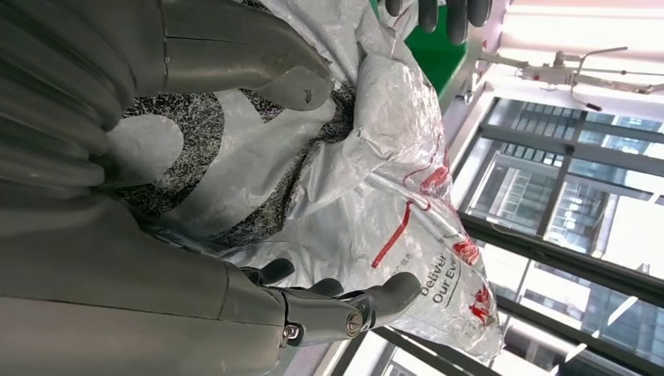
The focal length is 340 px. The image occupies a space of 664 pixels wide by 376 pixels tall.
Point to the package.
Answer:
[352,172]

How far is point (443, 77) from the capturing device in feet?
1.994
